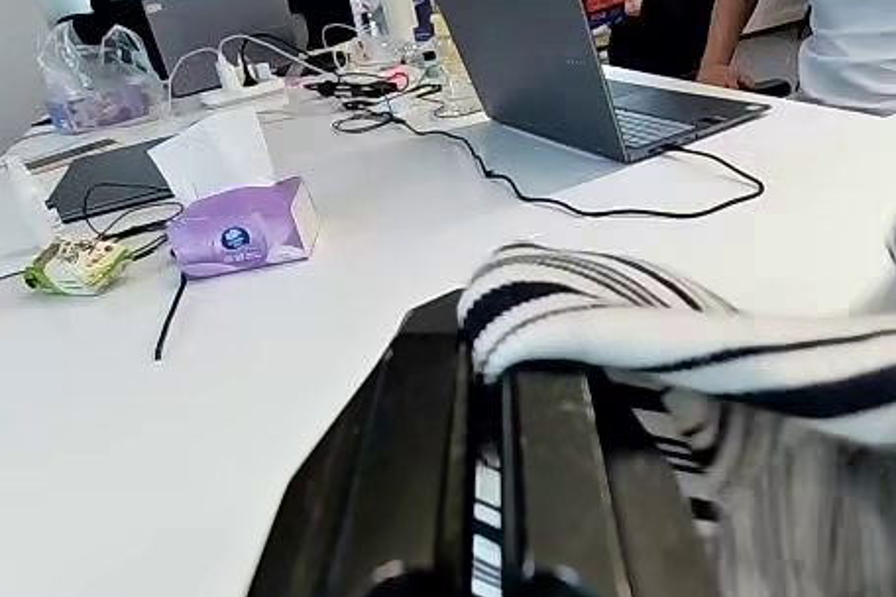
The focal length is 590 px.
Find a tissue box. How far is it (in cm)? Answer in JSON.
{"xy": [248, 226], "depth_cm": 57.2}
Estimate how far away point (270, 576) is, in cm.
5.5
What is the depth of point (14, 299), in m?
0.616
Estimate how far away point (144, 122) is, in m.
1.317
